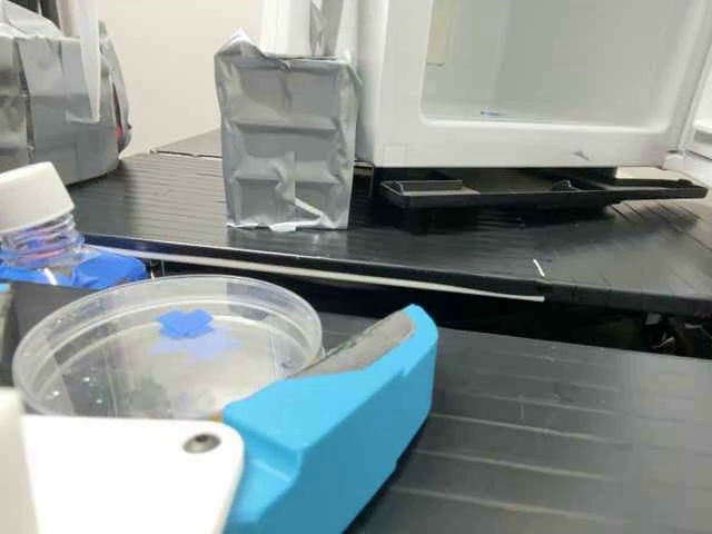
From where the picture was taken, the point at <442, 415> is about 14.4cm away.
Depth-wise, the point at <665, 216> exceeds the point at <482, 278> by 15.6cm.
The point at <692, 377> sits 17.4cm from the camera.
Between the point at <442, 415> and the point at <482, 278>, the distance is 15.1cm.
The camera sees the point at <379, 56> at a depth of 33.9cm.
